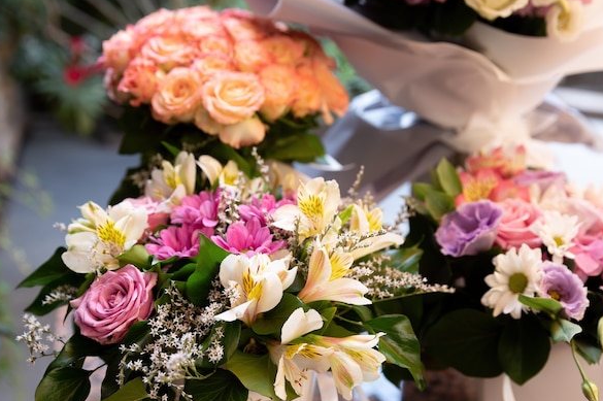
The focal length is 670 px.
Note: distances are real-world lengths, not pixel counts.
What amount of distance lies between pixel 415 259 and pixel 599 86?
6.50ft

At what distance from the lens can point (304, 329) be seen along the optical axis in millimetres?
440

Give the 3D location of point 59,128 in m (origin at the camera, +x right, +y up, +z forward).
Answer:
(-1.29, 0.38, 3.60)

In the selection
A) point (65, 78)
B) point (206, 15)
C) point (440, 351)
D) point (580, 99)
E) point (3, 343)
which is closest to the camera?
point (440, 351)

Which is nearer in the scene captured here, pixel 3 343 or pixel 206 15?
pixel 206 15

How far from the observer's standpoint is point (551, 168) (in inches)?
32.7

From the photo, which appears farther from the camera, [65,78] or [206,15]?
[65,78]

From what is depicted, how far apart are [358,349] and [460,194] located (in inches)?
10.6

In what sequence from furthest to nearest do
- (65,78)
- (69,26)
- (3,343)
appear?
1. (69,26)
2. (65,78)
3. (3,343)

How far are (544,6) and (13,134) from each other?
294cm

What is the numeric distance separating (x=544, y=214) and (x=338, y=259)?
0.23 metres

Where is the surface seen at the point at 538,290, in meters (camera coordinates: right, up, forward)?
(0.19, -0.07, 0.54)

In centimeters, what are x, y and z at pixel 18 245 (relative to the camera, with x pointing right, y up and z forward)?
(-103, -17, 247)

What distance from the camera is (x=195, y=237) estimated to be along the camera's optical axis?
0.53 meters

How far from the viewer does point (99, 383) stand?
667mm

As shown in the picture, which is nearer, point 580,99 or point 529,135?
point 529,135

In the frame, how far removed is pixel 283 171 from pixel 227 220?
0.24 meters

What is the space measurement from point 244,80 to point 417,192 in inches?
8.1

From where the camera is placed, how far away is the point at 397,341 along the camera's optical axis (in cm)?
51

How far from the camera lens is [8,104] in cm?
309

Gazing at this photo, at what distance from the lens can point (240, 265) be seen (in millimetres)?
454

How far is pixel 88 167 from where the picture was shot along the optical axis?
310cm

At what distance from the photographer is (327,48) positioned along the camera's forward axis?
211 cm
